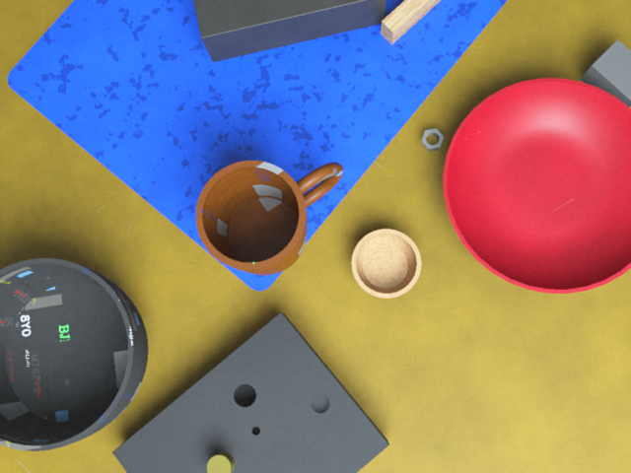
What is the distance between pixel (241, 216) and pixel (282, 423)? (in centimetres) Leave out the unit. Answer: 16.7
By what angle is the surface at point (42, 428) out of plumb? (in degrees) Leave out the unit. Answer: 12
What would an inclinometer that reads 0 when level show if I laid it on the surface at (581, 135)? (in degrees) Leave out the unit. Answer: 27
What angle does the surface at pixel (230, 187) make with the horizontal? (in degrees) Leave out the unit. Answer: 87
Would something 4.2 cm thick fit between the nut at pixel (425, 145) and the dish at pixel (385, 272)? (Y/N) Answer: Y
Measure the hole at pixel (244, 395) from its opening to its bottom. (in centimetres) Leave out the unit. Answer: 2.2
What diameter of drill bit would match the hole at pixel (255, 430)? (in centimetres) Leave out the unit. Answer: 0.6
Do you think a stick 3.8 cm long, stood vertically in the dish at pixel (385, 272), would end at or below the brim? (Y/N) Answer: N
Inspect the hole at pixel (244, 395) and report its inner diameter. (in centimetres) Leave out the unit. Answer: 1.7
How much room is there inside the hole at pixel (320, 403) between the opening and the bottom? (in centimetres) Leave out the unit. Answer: 0.4
